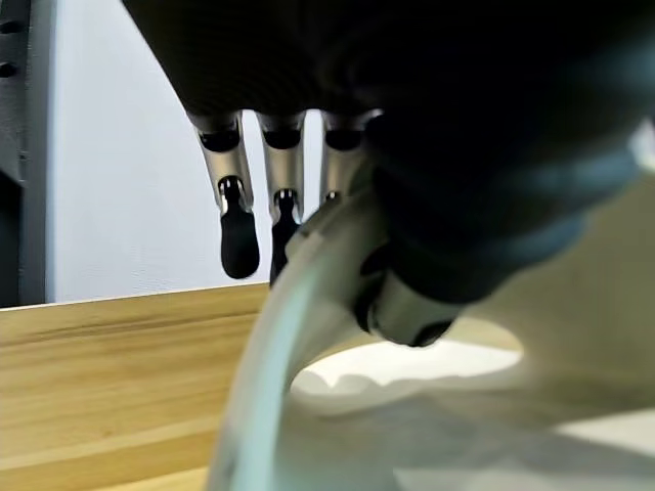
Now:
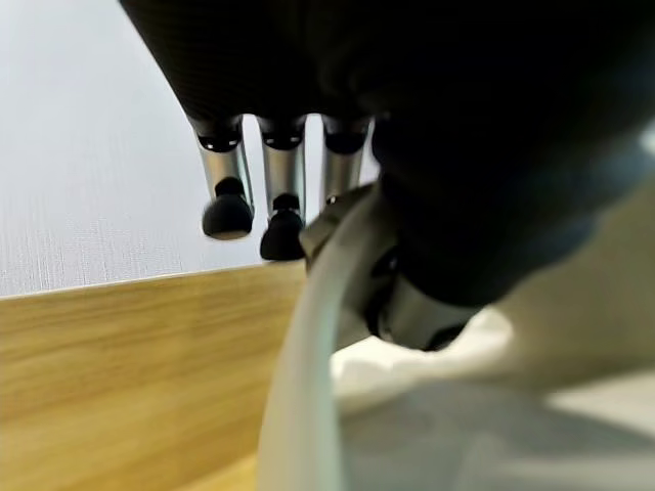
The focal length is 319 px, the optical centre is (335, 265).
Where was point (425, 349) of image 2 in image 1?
on the gripper
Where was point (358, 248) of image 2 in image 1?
moved
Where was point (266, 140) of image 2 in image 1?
on the gripper
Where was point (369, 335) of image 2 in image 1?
on the gripper
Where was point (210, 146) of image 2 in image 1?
on the gripper
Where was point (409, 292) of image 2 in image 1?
on the gripper
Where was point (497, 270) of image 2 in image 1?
on the gripper
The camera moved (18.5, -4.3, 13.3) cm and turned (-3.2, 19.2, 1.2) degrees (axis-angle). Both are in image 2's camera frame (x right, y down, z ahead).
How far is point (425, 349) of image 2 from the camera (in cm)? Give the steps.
Same point in image 1: it moves with the camera, so can't triangulate
Estimated depth: about 9.1 cm
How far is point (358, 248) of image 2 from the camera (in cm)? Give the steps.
Same point in image 1: it moved, so can't triangulate
Estimated depth: about 6.4 cm
